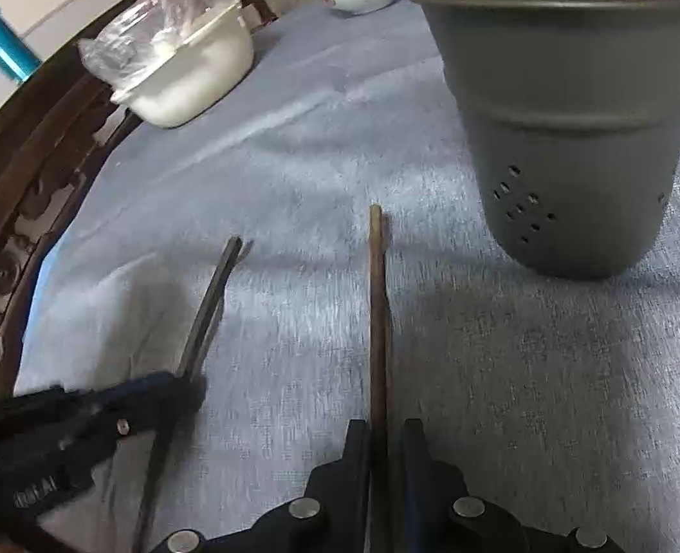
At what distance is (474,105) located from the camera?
0.090 m

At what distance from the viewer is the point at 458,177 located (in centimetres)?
17.1

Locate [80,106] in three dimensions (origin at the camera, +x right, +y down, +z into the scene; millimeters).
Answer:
(-398, -269, 466)

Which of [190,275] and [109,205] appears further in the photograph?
[109,205]

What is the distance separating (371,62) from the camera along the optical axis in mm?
279

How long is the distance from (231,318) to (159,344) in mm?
55

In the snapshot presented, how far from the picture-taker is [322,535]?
0.067 m

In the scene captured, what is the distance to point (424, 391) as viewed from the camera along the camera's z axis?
126mm

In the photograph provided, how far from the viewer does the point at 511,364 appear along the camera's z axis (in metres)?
0.117

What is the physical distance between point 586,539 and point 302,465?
102 millimetres

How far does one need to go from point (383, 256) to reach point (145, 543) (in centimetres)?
17.8

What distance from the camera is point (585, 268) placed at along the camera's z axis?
0.112m

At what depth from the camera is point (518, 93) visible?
0.243 ft

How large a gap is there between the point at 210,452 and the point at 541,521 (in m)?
0.132

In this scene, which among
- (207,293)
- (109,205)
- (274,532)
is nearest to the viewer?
(274,532)

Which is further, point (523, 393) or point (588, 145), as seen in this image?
point (523, 393)

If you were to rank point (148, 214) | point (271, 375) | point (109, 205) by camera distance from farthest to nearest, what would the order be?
point (109, 205) → point (148, 214) → point (271, 375)

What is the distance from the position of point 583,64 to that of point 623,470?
10.7cm

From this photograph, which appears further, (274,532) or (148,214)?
(148,214)

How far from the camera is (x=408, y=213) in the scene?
0.566ft

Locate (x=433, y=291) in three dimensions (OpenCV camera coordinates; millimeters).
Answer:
(35, 6, 145)

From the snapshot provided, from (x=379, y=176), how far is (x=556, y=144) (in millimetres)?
120

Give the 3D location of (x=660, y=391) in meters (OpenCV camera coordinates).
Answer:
(0.097, 0.032, 0.088)
